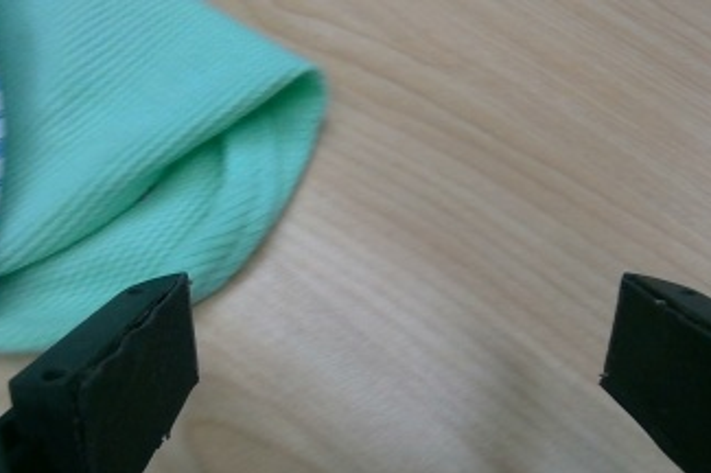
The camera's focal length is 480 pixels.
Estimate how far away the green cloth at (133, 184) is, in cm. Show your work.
Actual span ≈ 7.1 cm
Opposite edges: (5, 157), (276, 216)
Span in the image = √((276 − 5)² + (216 − 157)²) = 277 px
Depth = focal length × actual span / span in the image = 480 × 7.1 / 277 = 12.3 cm
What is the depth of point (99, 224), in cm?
12.1
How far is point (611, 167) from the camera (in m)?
0.15
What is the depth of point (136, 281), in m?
0.12
